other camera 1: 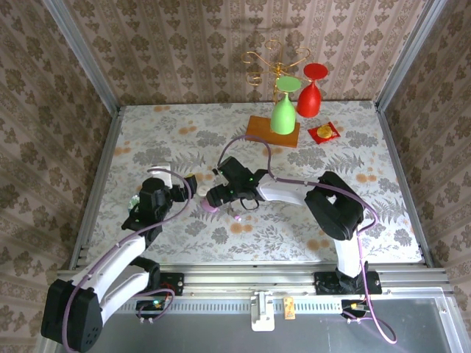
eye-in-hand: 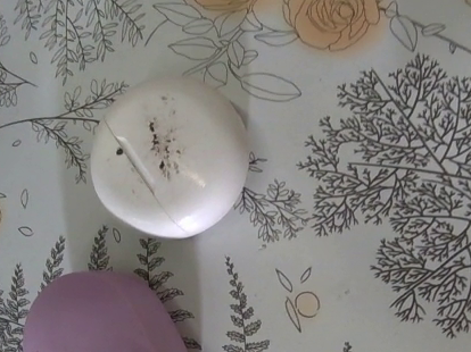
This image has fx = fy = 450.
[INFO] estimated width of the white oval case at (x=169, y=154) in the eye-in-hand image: 1.9 inches
